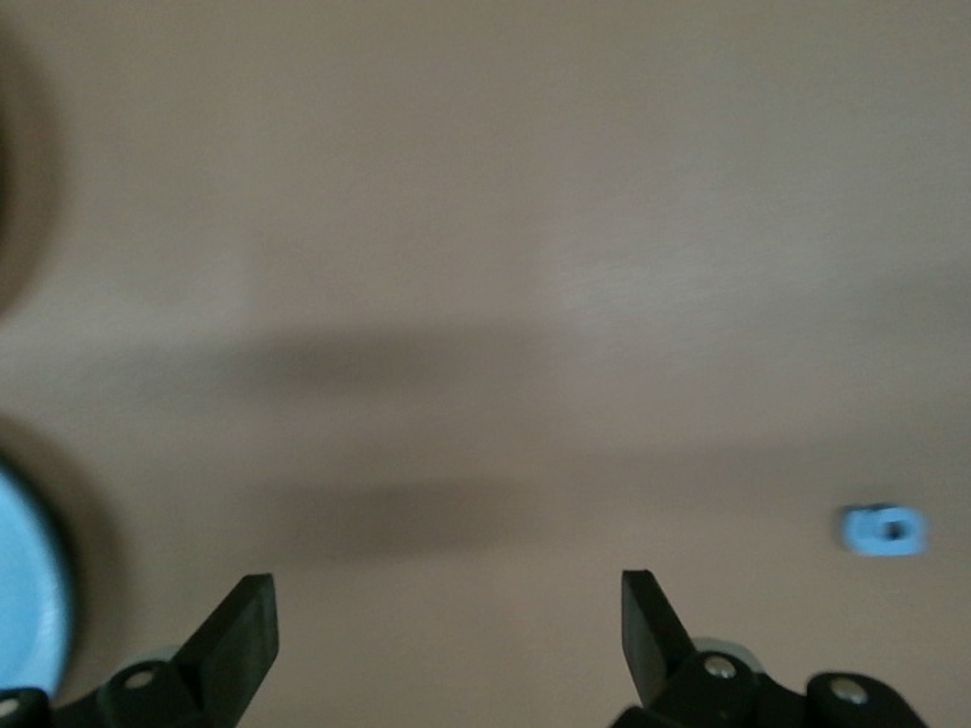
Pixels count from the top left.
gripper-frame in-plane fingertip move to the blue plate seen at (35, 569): 21 centimetres to the left, 6 centimetres down
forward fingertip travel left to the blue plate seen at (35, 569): 12 centimetres
